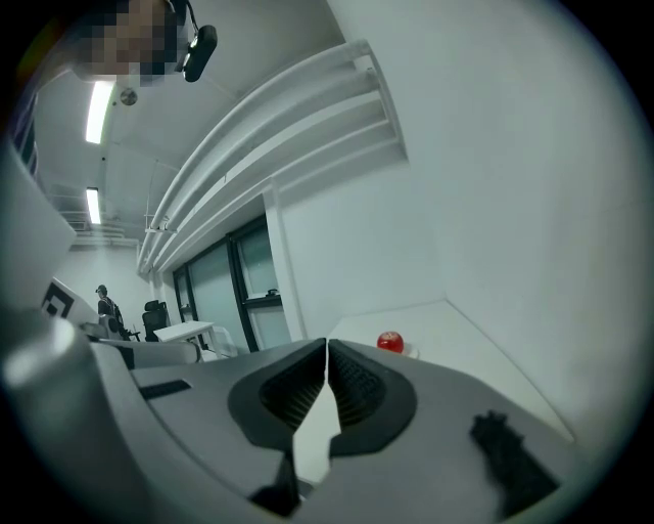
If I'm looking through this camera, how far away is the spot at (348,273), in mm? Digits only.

901

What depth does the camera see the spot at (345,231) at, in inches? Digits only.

35.3

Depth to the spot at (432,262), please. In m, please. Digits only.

0.720

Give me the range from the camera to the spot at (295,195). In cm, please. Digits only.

102.3

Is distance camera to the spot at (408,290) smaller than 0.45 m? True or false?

false

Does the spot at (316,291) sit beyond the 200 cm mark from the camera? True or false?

false

